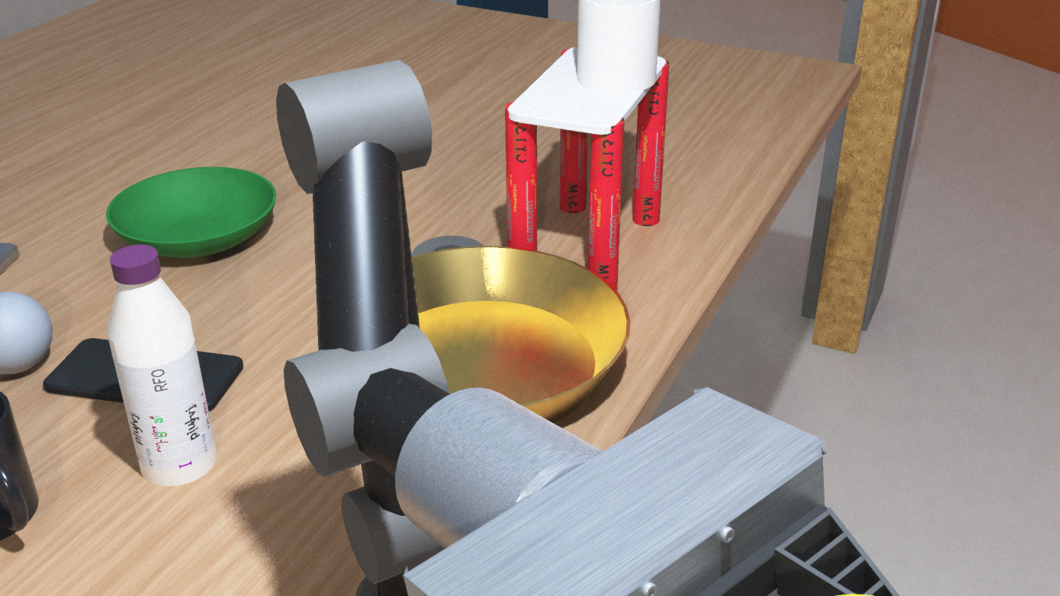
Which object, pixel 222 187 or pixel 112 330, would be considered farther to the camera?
pixel 222 187

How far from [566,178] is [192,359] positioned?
0.478 metres

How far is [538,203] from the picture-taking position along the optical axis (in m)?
1.184

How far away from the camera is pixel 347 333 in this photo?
497mm

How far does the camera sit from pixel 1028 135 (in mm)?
3253

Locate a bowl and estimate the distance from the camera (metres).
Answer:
[192, 210], 1.162 metres

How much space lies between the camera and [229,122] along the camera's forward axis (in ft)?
4.484

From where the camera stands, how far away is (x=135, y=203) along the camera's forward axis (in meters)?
1.135

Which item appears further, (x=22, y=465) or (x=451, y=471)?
(x=22, y=465)

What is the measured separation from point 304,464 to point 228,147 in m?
0.581

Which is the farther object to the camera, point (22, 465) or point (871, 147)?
point (871, 147)

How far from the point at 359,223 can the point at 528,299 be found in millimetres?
506

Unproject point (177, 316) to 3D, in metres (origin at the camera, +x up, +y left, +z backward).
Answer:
(-0.012, 0.236, -0.766)

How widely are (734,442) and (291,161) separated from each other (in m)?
0.271

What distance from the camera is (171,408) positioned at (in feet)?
2.573

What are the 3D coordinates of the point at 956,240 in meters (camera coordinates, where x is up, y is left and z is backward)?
(0.137, -1.023, -2.742)

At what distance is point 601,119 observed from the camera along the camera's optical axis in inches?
37.46

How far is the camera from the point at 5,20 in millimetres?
3950
